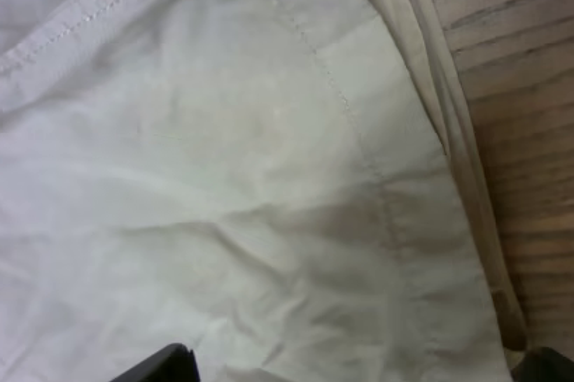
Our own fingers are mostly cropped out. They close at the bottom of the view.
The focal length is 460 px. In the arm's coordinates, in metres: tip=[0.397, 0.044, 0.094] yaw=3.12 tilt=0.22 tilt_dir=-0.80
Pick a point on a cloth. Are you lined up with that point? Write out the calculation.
Cloth: at (185, 189)
Going straight down, the gripper lands at: (395, 222)
Gap right in the picture: about -0.095 m
Gap up in the picture: about 0.010 m
Picture right, in the arm's axes = (cos(yaw), sin(yaw)) = (cos(3.12), sin(3.12)) = (-1.000, 0.022)
Picture up, in the arm's axes = (-sin(yaw), cos(yaw)) = (-0.022, -1.000)
Move = gap right * picture right + gap up * picture up = -0.095 * (-1.000, 0.022) + 0.010 * (-0.022, -1.000) = (0.095, -0.012) m
New position = tip + move = (0.397, 0.044) + (0.095, -0.012) = (0.492, 0.032) m
Length of the move = sqrt(0.095^2 + (-0.012)^2) = 0.096 m
Lined up (within 0.02 m)? 0.096 >= 0.02, so no
